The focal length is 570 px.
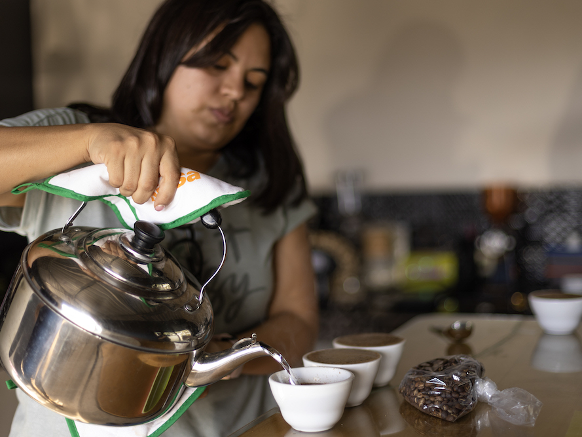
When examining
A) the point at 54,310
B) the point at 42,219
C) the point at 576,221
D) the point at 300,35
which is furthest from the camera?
the point at 300,35

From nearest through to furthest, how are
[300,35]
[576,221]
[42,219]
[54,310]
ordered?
[54,310]
[42,219]
[576,221]
[300,35]

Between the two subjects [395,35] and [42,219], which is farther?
[395,35]

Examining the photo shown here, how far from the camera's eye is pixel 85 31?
3010 mm

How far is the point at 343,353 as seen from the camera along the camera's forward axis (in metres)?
0.81

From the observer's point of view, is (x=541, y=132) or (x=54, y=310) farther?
(x=541, y=132)

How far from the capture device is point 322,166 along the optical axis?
2750 millimetres

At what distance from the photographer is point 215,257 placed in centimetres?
116

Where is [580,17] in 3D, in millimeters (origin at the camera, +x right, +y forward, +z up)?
(1164, 2261, 808)

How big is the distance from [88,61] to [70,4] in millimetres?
314

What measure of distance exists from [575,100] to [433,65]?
0.60 metres

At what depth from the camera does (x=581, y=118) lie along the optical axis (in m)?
2.27

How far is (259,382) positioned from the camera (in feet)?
3.88

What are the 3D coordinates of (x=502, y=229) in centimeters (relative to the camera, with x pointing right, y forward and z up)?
(88, 234, -5)

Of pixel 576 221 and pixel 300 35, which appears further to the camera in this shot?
pixel 300 35

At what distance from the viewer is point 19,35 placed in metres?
2.86

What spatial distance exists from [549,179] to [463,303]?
65cm

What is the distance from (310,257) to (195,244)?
14.7 inches

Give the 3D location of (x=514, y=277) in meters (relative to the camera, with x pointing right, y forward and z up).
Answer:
(0.93, 2.33, -0.24)

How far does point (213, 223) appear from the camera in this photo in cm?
68

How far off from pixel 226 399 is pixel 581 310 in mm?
703

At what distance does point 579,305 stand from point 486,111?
4.98 feet

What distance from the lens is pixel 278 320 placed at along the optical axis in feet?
4.07
